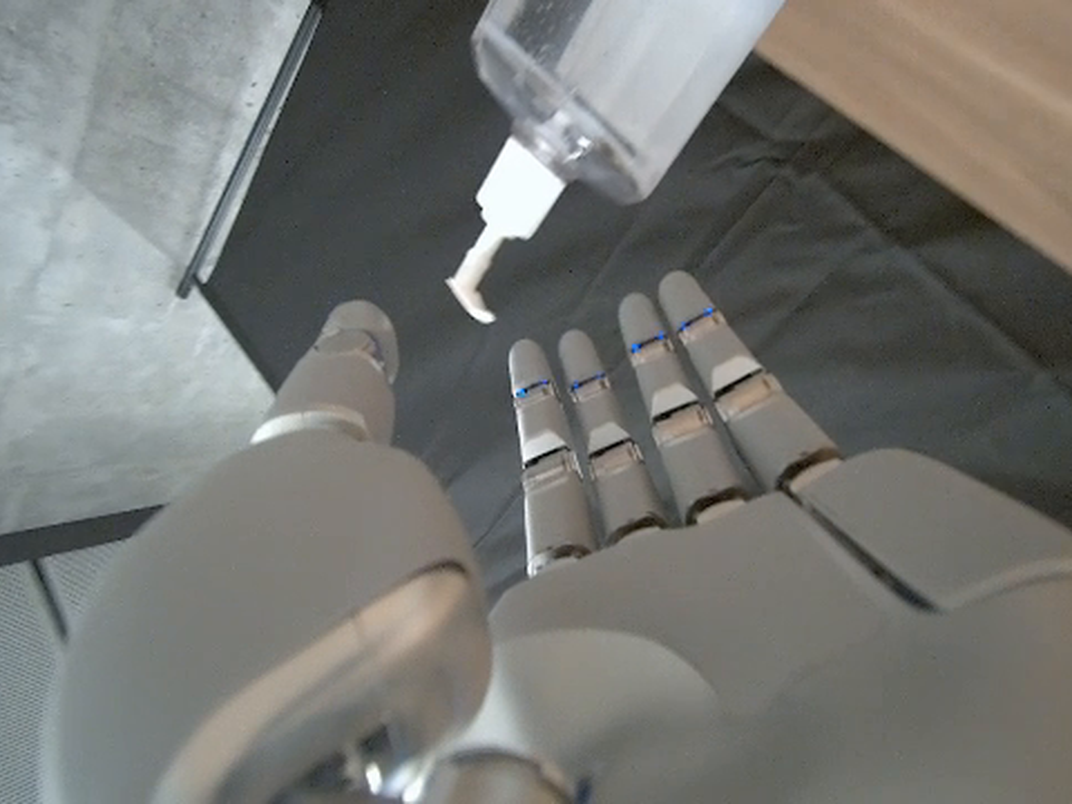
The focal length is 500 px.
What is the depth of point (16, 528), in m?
1.139
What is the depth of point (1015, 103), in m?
0.312
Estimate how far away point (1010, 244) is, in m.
0.450
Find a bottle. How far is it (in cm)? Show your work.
Position in the image: (608, 70)
Opposite edges: (473, 50), (658, 179)
Size in the image = √((658 − 473)² + (179 − 50)²) = 226 px
Real size ≈ 9.1 cm
Distance = focal length × real size ÷ size in the image = 500 × 9.1 ÷ 226 = 20.1 cm
